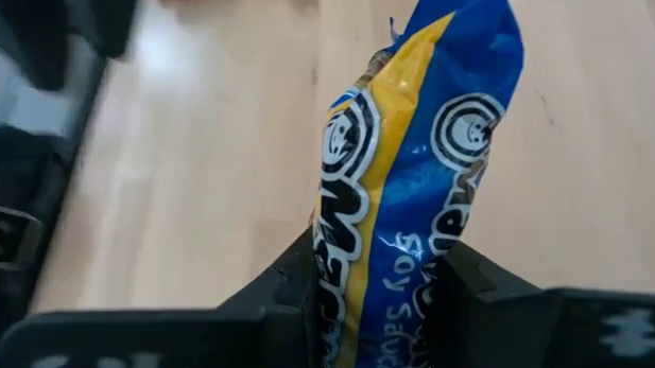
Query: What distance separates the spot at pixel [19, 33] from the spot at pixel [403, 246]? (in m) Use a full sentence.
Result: Measured in 3D, the distance from the spot at pixel [19, 33] to the spot at pixel [403, 246] is 0.145 m.
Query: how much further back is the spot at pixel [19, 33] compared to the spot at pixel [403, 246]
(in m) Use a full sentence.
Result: The spot at pixel [19, 33] is farther from the camera than the spot at pixel [403, 246] by 0.048 m.
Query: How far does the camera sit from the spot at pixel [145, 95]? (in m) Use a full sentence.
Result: Measured from the camera, the spot at pixel [145, 95] is 0.328 m away.
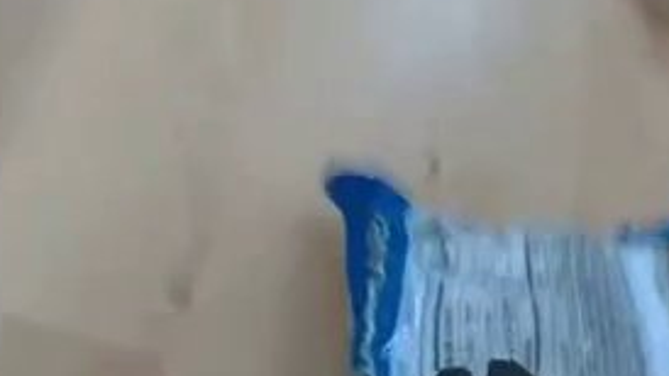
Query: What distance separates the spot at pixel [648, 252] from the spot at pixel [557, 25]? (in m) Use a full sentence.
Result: Measured in 3D, the distance from the spot at pixel [648, 252] to the spot at pixel [557, 25] is 0.104 m.
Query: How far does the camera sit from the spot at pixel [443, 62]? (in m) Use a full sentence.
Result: Measured from the camera, the spot at pixel [443, 62] is 0.224 m away.
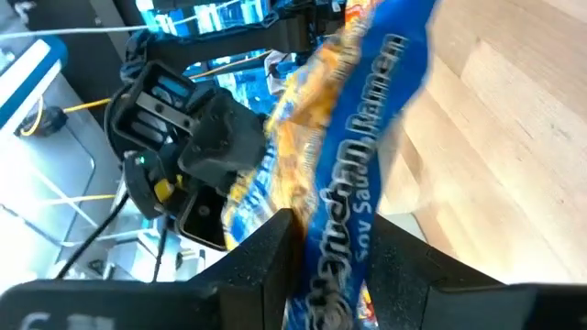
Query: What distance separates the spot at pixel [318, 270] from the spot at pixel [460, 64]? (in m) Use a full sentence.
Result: Measured in 3D, the distance from the spot at pixel [318, 270] to the spot at pixel [460, 64] is 0.296 m.
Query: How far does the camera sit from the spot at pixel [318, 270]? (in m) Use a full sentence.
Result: Measured from the camera, the spot at pixel [318, 270] is 0.086 m away.
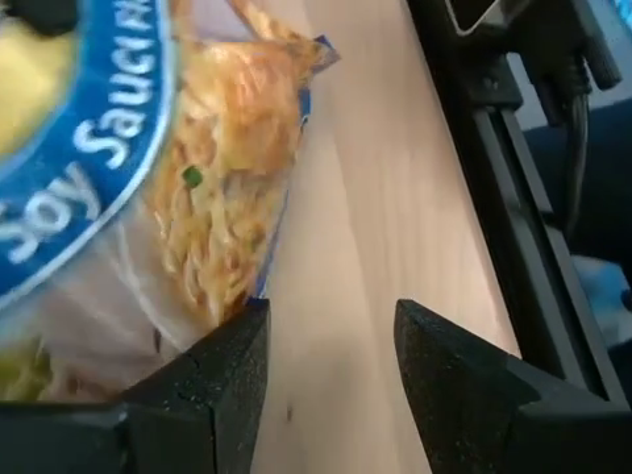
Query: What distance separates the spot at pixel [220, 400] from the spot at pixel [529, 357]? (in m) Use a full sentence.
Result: Measured in 3D, the distance from the spot at pixel [220, 400] to the spot at pixel [529, 357] is 0.116 m.
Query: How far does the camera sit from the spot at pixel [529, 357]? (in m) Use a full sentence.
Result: Measured from the camera, the spot at pixel [529, 357] is 0.140 m away.
